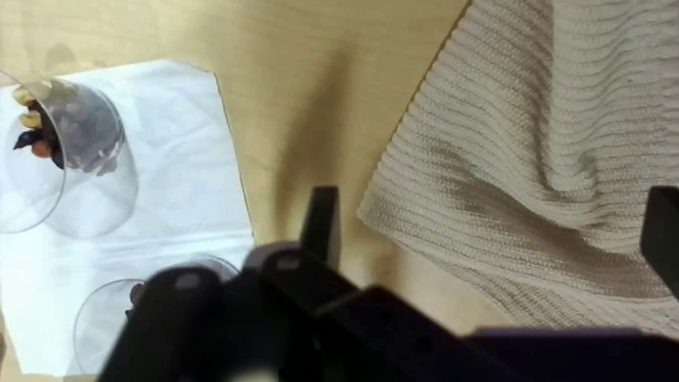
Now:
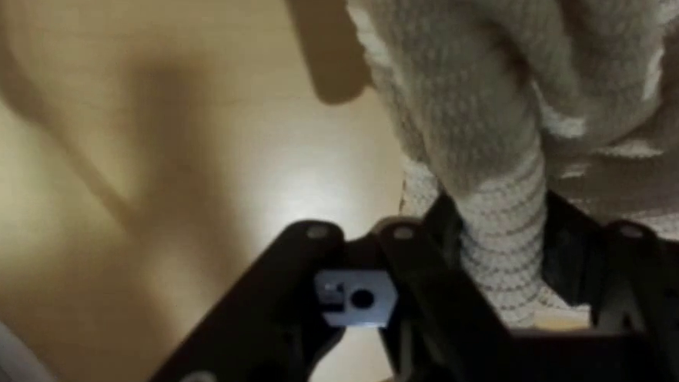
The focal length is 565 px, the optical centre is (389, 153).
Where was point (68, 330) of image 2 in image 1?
hidden
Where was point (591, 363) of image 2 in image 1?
on the gripper
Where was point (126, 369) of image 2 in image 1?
hidden
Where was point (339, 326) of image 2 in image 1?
on the gripper
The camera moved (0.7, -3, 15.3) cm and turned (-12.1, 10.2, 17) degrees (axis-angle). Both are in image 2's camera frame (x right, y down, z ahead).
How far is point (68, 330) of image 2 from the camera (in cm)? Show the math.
Same point in image 1: hidden, so can't triangulate
Depth by eye ≈ 19.8 cm
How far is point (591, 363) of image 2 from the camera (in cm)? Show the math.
Same point in image 1: it moves with the camera, so can't triangulate
Depth by eye ≈ 9.1 cm
